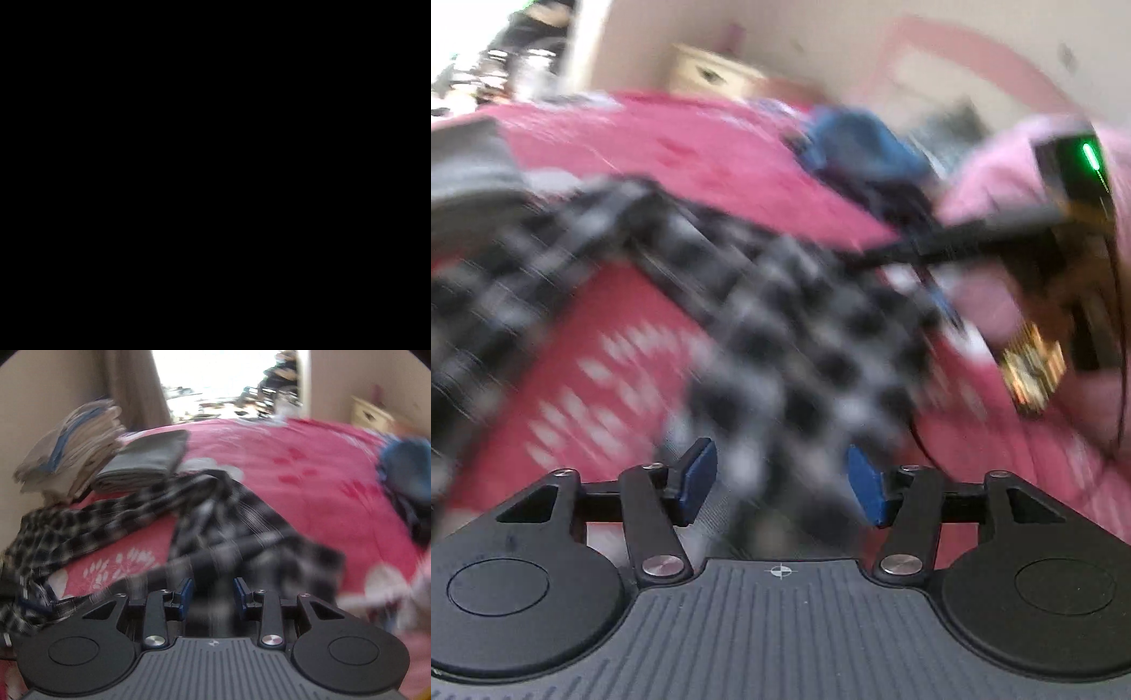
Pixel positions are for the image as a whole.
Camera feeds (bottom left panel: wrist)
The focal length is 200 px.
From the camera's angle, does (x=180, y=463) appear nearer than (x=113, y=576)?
No

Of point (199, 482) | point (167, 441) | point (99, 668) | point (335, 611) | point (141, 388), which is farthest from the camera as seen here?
point (141, 388)

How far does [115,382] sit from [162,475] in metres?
1.515

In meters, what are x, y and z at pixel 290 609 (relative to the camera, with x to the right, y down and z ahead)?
(0.034, 0.033, 0.082)

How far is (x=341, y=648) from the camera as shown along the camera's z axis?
0.049 metres

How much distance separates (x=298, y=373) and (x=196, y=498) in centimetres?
188.1

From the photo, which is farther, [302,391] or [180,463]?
[302,391]

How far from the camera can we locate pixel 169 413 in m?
1.443

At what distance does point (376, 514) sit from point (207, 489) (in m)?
0.342

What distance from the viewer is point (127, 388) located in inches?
48.43

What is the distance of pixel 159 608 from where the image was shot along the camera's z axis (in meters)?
0.078

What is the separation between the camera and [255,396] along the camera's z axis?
1795 mm

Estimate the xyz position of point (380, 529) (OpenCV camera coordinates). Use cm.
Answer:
(30.5, -1.3, 27.9)

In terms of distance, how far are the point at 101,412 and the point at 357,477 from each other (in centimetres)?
76.1

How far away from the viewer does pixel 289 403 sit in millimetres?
1511

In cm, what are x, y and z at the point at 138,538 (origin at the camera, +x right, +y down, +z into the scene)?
(-13.7, 0.4, 34.0)

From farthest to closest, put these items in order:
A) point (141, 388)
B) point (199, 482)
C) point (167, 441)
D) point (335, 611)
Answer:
point (141, 388) > point (167, 441) > point (199, 482) > point (335, 611)

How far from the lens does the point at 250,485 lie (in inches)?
15.91

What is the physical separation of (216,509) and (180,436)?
31.6cm

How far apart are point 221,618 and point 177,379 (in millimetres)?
2535

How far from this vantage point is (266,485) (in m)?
0.398

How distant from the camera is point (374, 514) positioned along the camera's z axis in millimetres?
303
